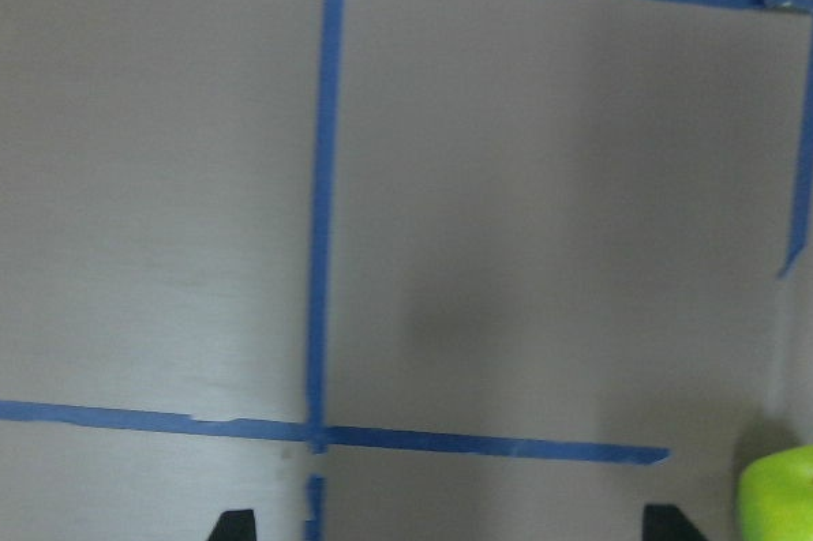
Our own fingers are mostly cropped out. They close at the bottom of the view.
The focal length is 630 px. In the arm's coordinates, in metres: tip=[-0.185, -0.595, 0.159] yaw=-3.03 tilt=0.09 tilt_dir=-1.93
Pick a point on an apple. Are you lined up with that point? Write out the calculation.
Apple: at (785, 485)
Spot straight below the gripper: (409, 395)
Gap right in the picture ≈ 0.169 m
Gap up in the picture ≈ -0.038 m
Picture right, in the arm's axes = (cos(yaw), sin(yaw)) = (cos(-3.03), sin(-3.03)) = (-0.994, -0.111)
Picture up, in the arm's axes = (-sin(yaw), cos(yaw)) = (0.111, -0.994)
Move = gap right × picture right + gap up × picture up = 0.169 × (-0.994, -0.111) + (-0.038) × (0.111, -0.994) = (-0.172, 0.019) m
Goal = tip + move = (-0.185, -0.595) + (-0.172, 0.019) = (-0.357, -0.576) m
Distance to move = √((-0.172)² + 0.019²) = 0.173 m
Lined up (within 0.02 m)? 0.173 ≥ 0.02, so no
